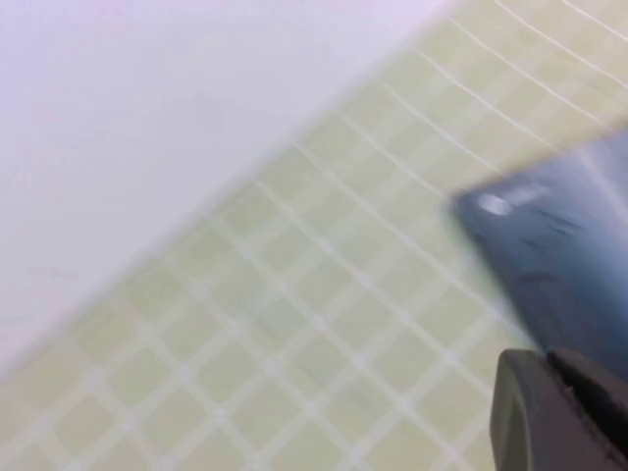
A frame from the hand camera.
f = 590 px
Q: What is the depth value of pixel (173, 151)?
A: 43.1cm
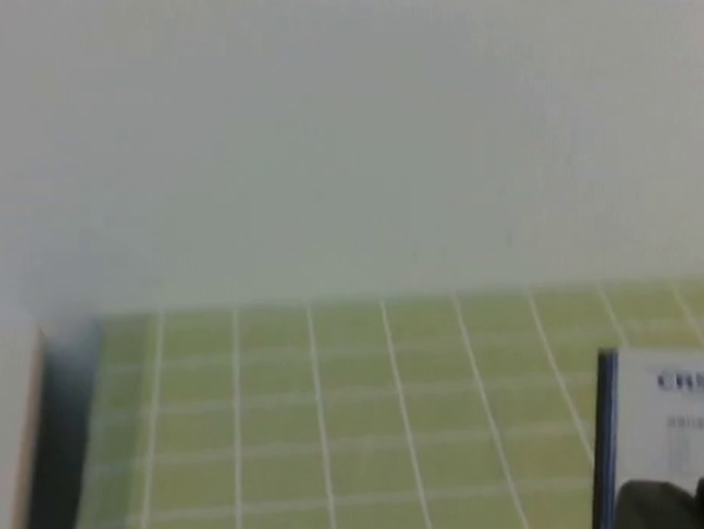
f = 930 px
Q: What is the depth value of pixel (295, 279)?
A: 62.0cm
